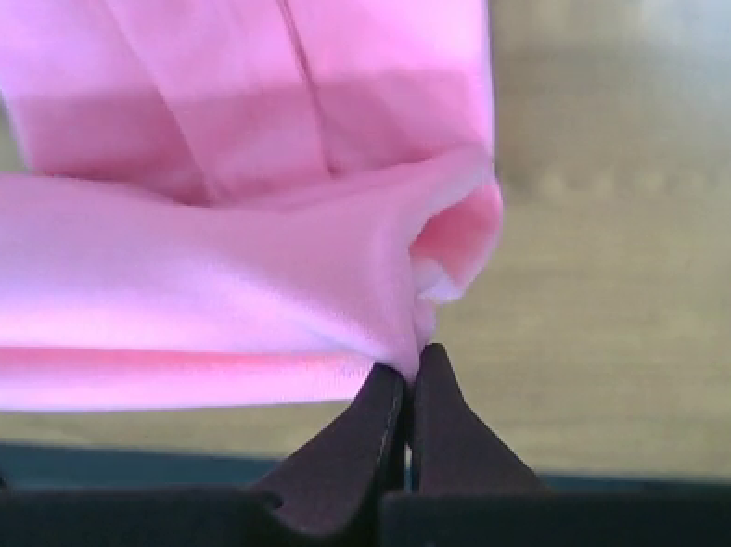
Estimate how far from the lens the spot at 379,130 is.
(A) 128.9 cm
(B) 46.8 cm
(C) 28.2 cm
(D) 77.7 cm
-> (C)
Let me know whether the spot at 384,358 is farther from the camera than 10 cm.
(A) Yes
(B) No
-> (A)
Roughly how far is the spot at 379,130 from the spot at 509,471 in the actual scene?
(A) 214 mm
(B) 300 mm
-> (A)
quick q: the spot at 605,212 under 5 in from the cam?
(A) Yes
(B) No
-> (B)
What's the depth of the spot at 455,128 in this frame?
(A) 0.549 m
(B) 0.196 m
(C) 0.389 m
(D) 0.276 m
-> (D)
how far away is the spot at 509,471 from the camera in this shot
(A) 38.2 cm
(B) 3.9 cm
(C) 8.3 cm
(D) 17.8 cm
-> (C)
